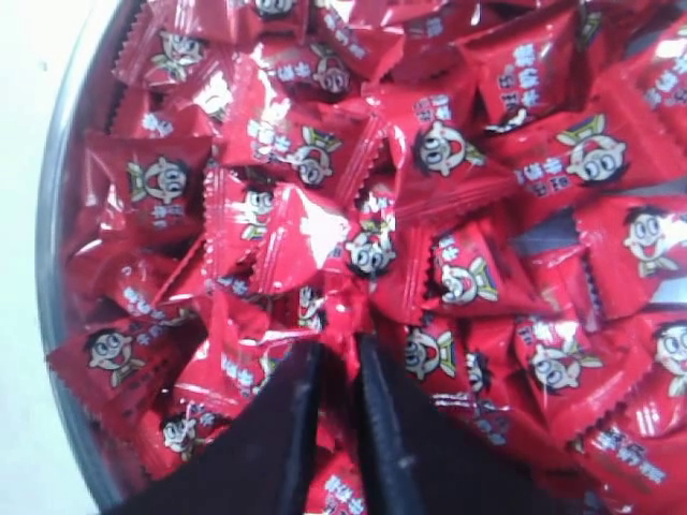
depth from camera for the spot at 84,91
15.3 cm
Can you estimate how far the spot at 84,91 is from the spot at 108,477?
11.2 cm
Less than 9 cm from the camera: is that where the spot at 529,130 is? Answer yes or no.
no
